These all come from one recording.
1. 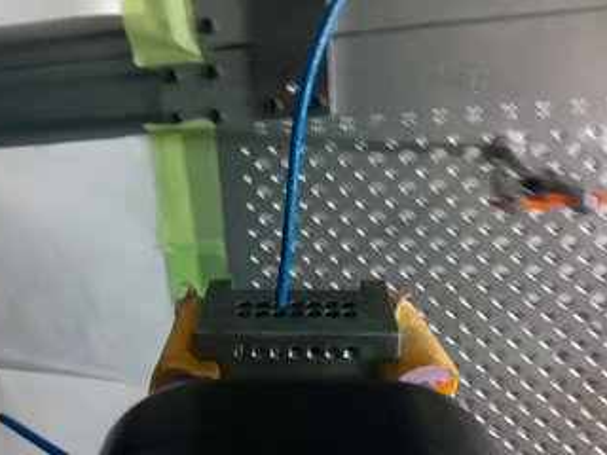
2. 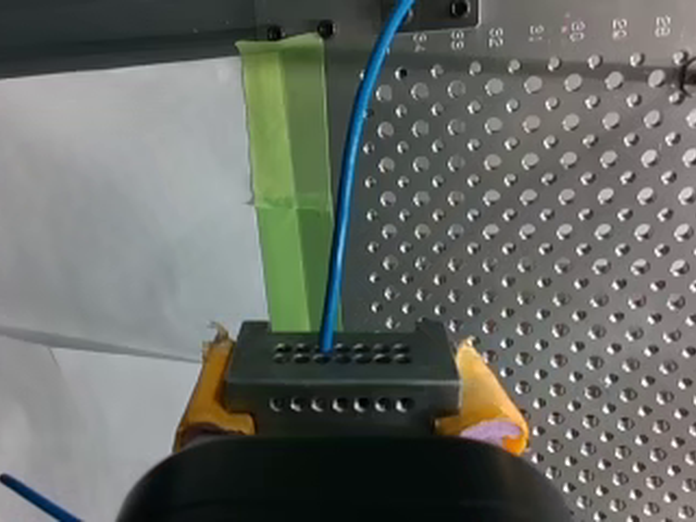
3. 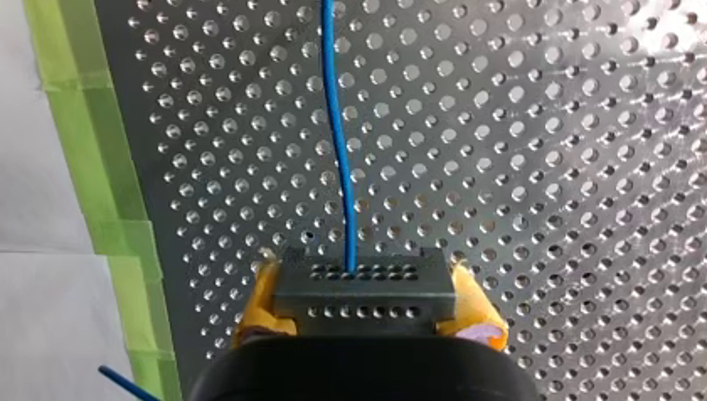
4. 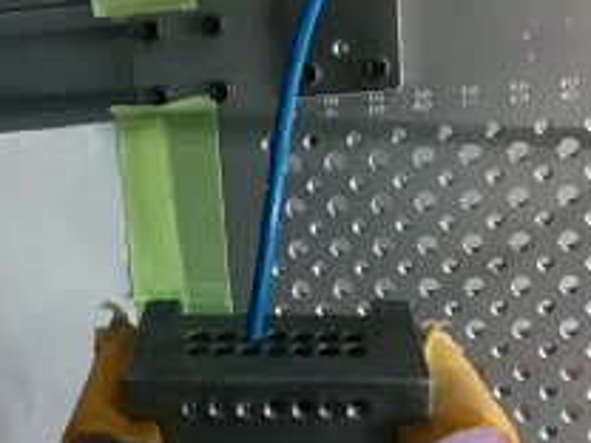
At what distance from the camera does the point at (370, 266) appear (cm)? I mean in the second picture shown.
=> Somewhere near 40.7 cm.
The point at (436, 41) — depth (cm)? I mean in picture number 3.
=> 29.8 cm.
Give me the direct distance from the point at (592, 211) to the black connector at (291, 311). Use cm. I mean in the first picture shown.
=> 30.4 cm
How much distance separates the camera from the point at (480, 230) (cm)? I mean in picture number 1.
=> The depth is 38.0 cm.
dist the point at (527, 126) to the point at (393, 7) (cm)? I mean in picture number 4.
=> Just about 7.6 cm.
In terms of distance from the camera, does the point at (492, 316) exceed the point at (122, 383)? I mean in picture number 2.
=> No.
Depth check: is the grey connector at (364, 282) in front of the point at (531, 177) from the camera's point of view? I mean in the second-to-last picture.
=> Yes.
